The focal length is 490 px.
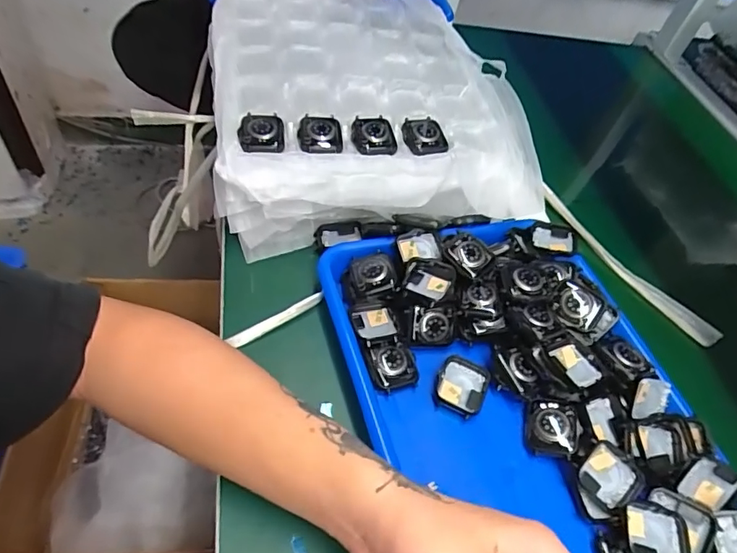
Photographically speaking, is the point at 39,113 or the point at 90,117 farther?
the point at 90,117

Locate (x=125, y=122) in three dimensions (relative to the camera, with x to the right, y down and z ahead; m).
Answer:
(-0.768, -0.486, 1.557)

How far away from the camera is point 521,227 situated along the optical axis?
48.1 centimetres

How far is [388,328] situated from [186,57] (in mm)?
767

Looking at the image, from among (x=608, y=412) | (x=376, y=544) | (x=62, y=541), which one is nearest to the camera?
(x=376, y=544)

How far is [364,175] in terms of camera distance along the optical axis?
418 millimetres

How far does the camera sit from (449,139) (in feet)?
1.50

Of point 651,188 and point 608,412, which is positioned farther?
point 651,188

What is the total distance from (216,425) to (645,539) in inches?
11.39

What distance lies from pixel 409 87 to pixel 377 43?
0.377 ft

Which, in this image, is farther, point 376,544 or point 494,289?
point 494,289

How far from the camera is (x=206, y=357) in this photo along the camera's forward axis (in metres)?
0.31

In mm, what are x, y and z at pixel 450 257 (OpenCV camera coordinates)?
(71, -16, 424)

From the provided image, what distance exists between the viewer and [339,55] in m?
0.52

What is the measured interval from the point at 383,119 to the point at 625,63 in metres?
0.66

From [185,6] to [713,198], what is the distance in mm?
979

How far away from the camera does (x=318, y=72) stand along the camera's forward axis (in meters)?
0.50

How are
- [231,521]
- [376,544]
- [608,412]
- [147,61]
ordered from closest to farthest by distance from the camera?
[376,544] < [231,521] < [608,412] < [147,61]

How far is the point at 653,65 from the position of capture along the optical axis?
0.86 metres

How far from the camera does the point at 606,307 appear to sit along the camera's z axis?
40.7 cm

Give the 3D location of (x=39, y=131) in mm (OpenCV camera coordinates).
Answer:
(-888, -392, 1333)

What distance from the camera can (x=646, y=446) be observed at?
0.37m

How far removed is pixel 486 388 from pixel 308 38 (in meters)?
0.41
